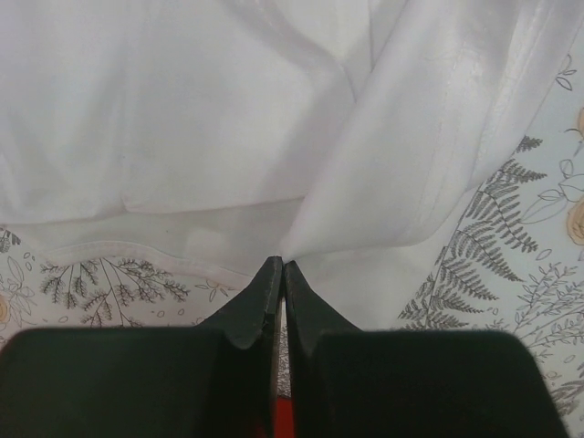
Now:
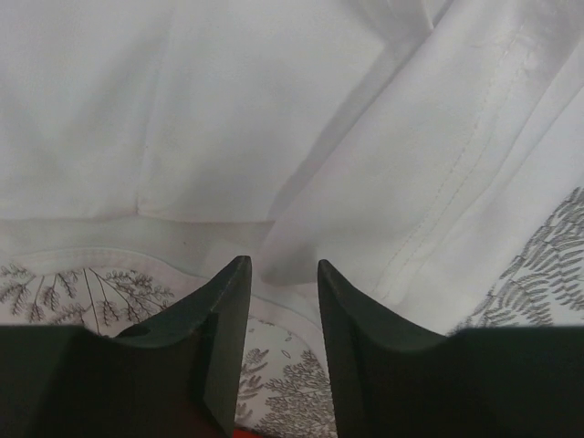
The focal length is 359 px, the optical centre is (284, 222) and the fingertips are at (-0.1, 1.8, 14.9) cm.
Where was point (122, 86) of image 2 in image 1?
[100, 111]
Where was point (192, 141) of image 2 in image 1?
[158, 148]
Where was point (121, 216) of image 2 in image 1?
[114, 214]
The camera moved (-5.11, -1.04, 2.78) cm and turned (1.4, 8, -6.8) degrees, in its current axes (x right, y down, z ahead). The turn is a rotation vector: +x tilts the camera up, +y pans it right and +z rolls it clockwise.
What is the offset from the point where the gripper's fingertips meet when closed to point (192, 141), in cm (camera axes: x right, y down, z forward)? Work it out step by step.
In image 1: (158, 148)
Lens distortion: small
Without the rotation = (158, 148) rotated by (-1.4, -8, 6.8) degrees = (109, 135)
Disparity in x = 109 - 192 = -83 px
Pixels from centre = 109 - 284 = -175 px
Depth = (focal length · move right - pixels from centre · move ahead) / disparity = (359 · (-5.11) - (-175) · 2.78) / (-83) = (-1834.49 - (-486.5)) / (-83) = -1347.99 / (-83) = 16.2 cm
Right of the camera = (x - centre x) · depth / focal length = (192 - 284) · 16.2 / 359 = -4.2 cm
Down from the camera = (y - centre y) · depth / focal length = (141 - 222) · 16.2 / 359 = -3.7 cm
Offset = (right, down, depth) - fingertips = (-4.2, -3.7, 16.2) - (-0.1, 1.8, 14.9) = (-4.1, -5.5, 1.3) cm
Would the fingertips close on that exact spot? no
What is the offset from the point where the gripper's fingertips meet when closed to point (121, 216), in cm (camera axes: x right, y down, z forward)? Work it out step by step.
In image 1: (114, 214)
Lens distortion: small
Without the rotation = (114, 214) rotated by (-1.4, -8, 6.8) degrees = (50, 198)
Disparity in x = 50 - 121 = -71 px
Pixels from centre = 50 - 284 = -234 px
Depth = (focal length · move right - pixels from centre · move ahead) / disparity = (359 · (-5.11) - (-234) · 2.78) / (-71) = (-1834.49 - (-650.52)) / (-71) = -1183.97 / (-71) = 16.7 cm
Right of the camera = (x - centre x) · depth / focal length = (121 - 284) · 16.7 / 359 = -7.6 cm
Down from the camera = (y - centre y) · depth / focal length = (216 - 222) · 16.7 / 359 = -0.3 cm
Offset = (right, down, depth) - fingertips = (-7.6, -0.3, 16.7) - (-0.1, 1.8, 14.9) = (-7.5, -2.1, 1.8) cm
Would the fingertips close on that exact spot? no
